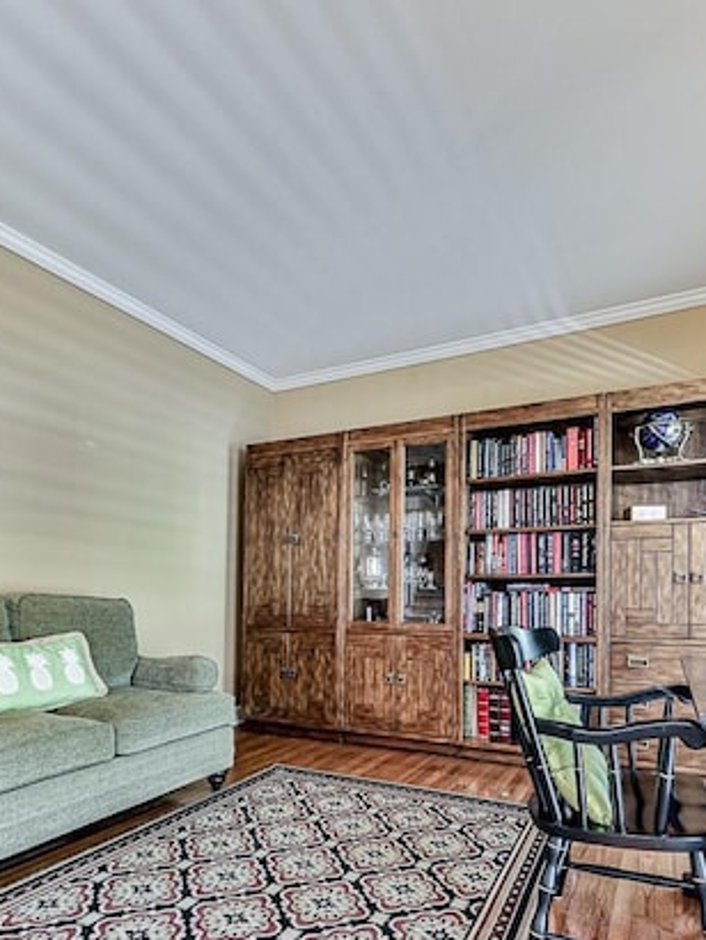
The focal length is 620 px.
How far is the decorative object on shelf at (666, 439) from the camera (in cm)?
334.6
